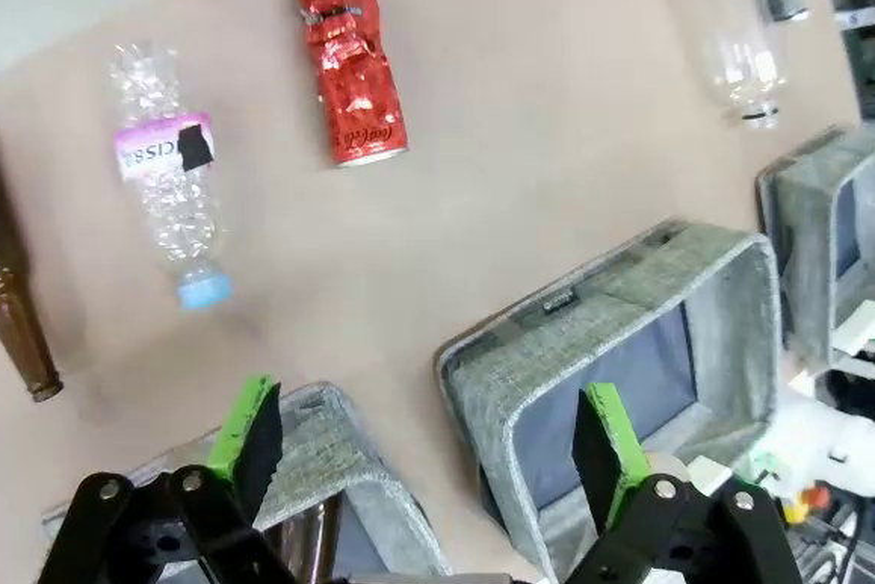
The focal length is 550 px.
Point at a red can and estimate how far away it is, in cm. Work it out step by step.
Location: (339, 3)
Edge pixels: (318, 76), (388, 60)
Size in pixels = √((388 - 318)² + (76 - 60)²) = 72 px
Real size ≈ 4.5 cm
Distance from the camera = focal length × real size / size in pixels = 550 × 4.5 / 72 = 34.4 cm
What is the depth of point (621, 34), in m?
0.432
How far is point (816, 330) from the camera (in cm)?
46.3
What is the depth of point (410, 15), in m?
0.379
